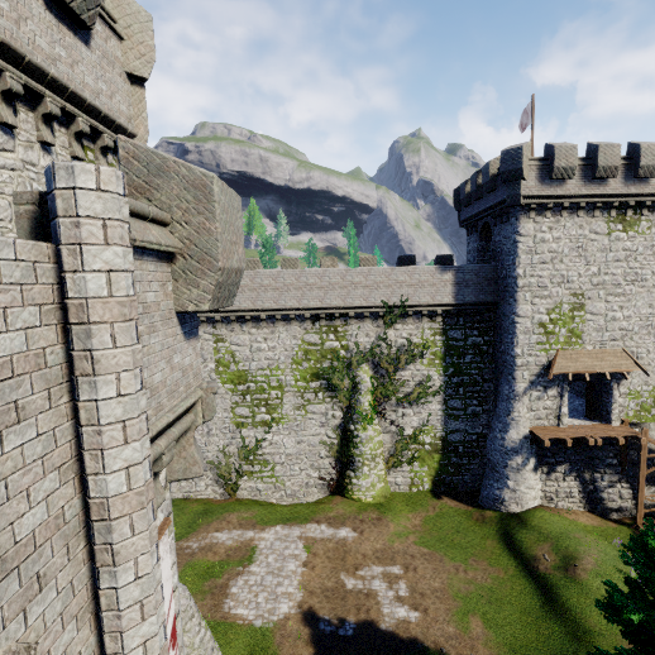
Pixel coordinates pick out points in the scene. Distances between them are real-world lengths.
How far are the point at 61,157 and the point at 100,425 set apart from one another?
26.4ft

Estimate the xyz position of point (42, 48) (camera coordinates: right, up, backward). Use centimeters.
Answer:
(-555, 547, -844)

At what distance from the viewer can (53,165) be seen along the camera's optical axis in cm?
380

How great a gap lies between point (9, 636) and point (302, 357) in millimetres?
24929

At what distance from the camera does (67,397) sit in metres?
4.08

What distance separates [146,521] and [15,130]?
26.2 feet

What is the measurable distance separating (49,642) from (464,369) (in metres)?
27.1

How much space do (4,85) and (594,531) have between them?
32005 mm

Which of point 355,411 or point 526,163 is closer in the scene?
point 526,163

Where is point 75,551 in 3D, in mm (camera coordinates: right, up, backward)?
(-2424, -2183, -4112)

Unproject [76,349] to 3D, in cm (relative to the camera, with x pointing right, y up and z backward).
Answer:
(-233, -21, -398)

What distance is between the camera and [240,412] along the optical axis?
2884 cm

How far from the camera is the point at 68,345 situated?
4.06 metres

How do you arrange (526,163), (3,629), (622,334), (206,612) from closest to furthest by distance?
1. (3,629)
2. (206,612)
3. (526,163)
4. (622,334)

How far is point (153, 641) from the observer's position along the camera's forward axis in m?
4.51

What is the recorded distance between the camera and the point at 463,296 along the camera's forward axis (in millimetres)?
26833

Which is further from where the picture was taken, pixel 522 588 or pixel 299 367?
pixel 299 367

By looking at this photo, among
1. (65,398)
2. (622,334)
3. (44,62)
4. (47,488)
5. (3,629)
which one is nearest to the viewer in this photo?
(3,629)

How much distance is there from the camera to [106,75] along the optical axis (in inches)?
420

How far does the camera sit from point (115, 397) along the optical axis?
13.5ft

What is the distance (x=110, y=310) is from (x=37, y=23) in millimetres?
7957

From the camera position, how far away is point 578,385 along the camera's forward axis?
3080 centimetres

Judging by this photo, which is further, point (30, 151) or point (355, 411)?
point (355, 411)
